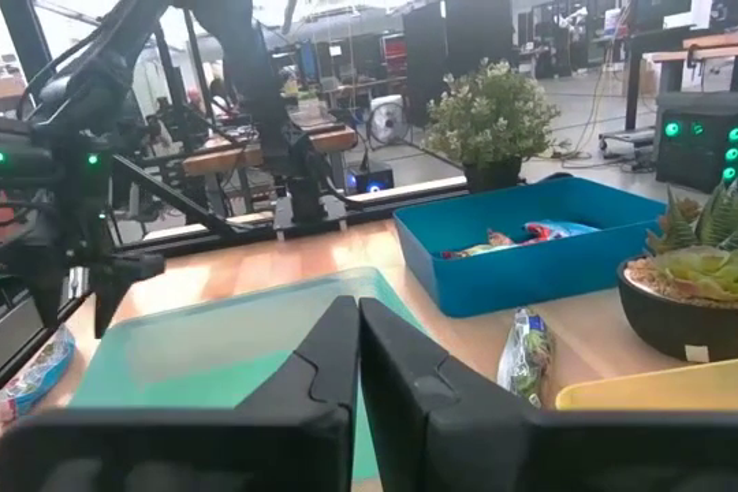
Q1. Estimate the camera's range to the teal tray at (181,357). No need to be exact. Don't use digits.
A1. Four hundred thirty millimetres.

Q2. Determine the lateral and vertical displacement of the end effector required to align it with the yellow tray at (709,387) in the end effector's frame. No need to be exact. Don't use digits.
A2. Right by two hundred millimetres and down by ninety-nine millimetres.

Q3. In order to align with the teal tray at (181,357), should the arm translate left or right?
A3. Left.

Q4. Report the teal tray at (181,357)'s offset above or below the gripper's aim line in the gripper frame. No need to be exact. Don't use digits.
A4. Down by one hundred ninety-six millimetres.

